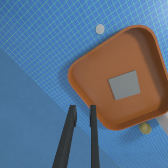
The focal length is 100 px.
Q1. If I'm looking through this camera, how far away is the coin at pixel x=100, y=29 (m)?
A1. 0.241 m.

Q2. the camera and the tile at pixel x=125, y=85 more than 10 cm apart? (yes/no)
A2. Yes.

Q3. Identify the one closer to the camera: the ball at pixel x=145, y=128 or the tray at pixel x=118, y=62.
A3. The tray.

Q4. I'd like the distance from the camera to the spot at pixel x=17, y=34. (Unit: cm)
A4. 27.3 cm.

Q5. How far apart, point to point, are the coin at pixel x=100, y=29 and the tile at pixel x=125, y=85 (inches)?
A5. 7.0 in.

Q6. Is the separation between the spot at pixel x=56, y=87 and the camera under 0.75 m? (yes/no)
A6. Yes.

